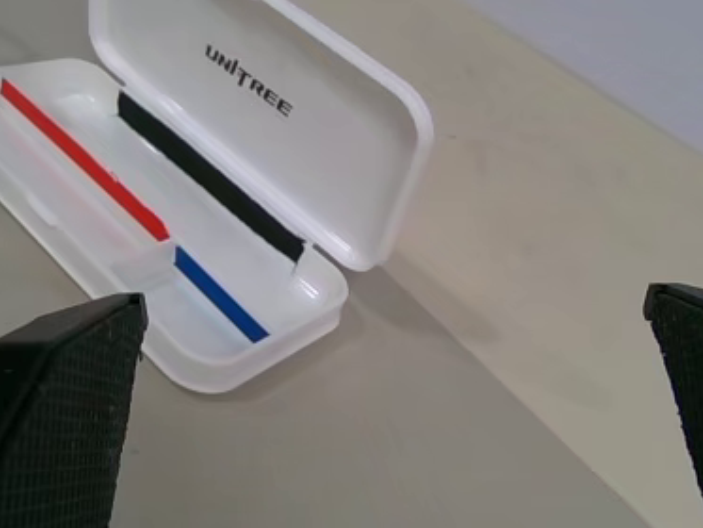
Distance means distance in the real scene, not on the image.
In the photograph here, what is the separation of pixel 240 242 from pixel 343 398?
0.09 m

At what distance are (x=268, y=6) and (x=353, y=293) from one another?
0.408 ft

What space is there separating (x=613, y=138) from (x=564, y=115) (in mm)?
41

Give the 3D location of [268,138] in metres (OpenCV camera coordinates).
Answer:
(-0.035, -0.052, 0.310)

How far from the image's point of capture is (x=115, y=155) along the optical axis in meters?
0.35

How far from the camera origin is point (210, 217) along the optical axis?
1.080 ft

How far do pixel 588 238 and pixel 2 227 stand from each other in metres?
0.31

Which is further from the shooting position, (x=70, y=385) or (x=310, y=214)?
(x=310, y=214)

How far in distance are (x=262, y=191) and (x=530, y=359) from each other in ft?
0.45

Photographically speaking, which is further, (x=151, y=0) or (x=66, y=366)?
(x=151, y=0)

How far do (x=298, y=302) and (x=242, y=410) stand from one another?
61 millimetres

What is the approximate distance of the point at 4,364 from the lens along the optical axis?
0.236ft

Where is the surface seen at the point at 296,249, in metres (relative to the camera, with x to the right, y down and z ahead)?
(-0.023, -0.006, 0.318)

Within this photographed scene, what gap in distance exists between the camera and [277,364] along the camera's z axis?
0.920ft

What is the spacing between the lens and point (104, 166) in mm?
324

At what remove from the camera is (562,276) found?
388mm

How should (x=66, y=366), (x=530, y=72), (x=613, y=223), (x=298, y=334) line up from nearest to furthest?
(x=66, y=366)
(x=298, y=334)
(x=613, y=223)
(x=530, y=72)

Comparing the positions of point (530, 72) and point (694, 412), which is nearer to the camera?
point (694, 412)

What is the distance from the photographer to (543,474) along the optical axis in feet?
0.91

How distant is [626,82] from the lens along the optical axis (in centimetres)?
65.9

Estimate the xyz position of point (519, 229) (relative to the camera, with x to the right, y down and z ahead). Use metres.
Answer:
(0.093, -0.019, 0.413)

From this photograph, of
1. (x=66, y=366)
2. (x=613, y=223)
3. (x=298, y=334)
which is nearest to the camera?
(x=66, y=366)

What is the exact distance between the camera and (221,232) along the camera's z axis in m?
0.32
